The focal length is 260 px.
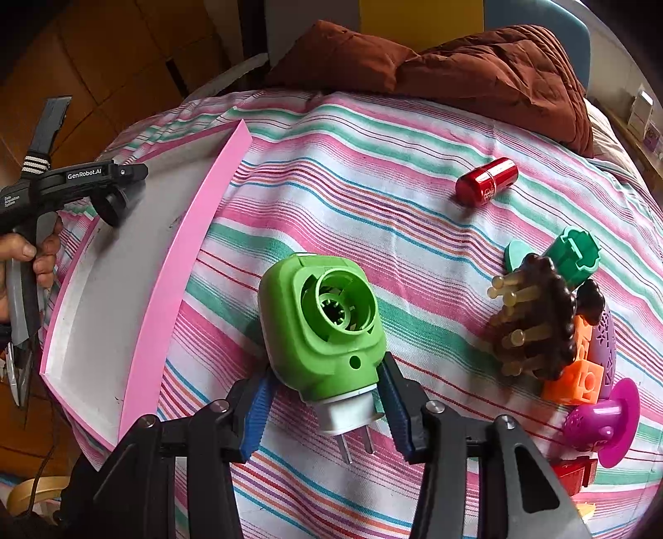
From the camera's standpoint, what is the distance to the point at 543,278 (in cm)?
7.9

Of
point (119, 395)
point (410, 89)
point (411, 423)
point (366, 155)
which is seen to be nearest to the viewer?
point (411, 423)

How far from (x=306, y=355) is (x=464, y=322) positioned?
0.304 feet

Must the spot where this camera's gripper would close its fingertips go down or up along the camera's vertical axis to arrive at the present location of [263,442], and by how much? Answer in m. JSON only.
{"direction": "down", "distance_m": 0.043}

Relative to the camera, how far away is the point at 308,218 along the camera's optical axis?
163 millimetres

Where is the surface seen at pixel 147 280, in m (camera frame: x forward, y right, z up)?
(0.172, -0.146, 0.007)

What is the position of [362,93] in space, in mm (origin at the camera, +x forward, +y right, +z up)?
(250, 47, 247)

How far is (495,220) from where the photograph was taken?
0.508ft

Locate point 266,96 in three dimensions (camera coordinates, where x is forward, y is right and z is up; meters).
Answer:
(0.298, -0.090, 0.292)

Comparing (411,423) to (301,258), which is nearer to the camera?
(411,423)

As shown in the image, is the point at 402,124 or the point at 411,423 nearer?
the point at 411,423

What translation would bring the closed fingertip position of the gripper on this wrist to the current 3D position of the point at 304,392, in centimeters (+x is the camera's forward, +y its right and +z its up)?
(-3.3, -1.0, -0.5)

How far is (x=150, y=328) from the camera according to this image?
123 millimetres

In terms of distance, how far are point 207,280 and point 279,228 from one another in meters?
0.061

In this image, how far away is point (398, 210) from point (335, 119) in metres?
0.133

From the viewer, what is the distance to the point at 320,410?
3.73 inches

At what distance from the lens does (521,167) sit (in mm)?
174

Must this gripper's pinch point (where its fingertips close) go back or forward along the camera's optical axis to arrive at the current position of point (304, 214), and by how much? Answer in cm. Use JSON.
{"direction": "forward", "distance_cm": 3.3}

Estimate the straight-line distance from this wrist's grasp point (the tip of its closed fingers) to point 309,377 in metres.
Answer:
0.040

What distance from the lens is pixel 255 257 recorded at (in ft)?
0.509

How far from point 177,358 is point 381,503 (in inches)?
5.66

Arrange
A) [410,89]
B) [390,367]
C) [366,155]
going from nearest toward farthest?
[390,367] → [366,155] → [410,89]

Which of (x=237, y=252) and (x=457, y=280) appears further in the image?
(x=237, y=252)

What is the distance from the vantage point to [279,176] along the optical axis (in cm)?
19.2

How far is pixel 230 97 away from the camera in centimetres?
34.1

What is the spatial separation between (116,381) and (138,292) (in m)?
0.076

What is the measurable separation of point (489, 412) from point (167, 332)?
19.6 centimetres
